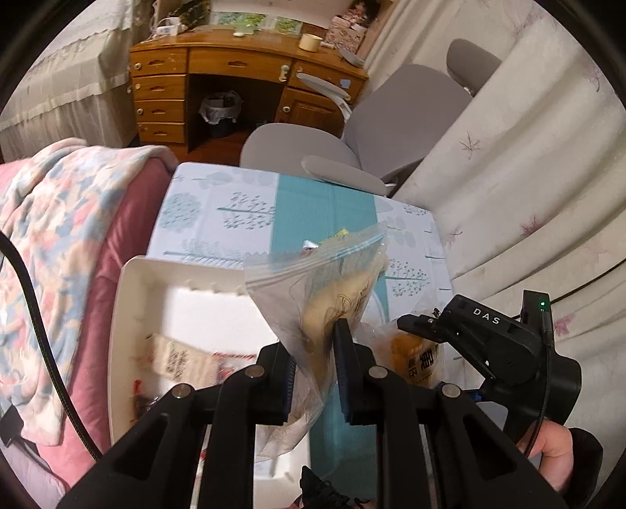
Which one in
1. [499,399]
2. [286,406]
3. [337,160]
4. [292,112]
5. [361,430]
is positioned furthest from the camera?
[292,112]

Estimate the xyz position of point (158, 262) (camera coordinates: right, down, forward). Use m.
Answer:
(-0.196, -0.004, 0.265)

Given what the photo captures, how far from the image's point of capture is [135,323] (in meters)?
0.269

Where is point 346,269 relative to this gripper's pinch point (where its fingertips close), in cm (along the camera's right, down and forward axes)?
(2.0, -3.3, 0.8)

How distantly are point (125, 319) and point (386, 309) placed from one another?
1.429 feet

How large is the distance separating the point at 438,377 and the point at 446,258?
46.2 centimetres

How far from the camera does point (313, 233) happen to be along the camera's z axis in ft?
1.496

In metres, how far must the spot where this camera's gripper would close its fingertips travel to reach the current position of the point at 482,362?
0.131

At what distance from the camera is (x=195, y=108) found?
104.4 cm

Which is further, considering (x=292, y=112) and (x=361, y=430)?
(x=292, y=112)

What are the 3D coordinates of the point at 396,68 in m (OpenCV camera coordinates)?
(0.339, -0.788, 0.676)

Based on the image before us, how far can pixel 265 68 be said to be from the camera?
79.3 centimetres

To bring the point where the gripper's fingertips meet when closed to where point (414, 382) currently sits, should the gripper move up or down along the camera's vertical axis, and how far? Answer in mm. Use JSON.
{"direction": "down", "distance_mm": 66}

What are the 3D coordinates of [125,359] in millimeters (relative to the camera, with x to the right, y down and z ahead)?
(-242, 121, 226)

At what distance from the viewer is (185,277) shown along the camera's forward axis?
30.5 cm

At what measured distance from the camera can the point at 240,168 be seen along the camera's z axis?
463 millimetres

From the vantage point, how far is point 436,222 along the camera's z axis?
1.996 feet

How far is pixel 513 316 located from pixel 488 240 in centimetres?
18.0

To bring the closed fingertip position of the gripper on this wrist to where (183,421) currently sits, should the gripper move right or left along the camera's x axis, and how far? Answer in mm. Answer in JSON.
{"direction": "left", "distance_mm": 36}

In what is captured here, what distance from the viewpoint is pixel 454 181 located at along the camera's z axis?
502 millimetres

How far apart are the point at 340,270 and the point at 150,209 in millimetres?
668

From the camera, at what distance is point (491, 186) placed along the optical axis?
42.0 centimetres

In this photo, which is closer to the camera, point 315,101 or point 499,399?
point 499,399

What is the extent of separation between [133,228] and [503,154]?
0.915 meters

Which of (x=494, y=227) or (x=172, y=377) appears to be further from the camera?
(x=494, y=227)

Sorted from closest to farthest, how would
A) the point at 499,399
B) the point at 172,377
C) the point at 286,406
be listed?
1. the point at 286,406
2. the point at 499,399
3. the point at 172,377
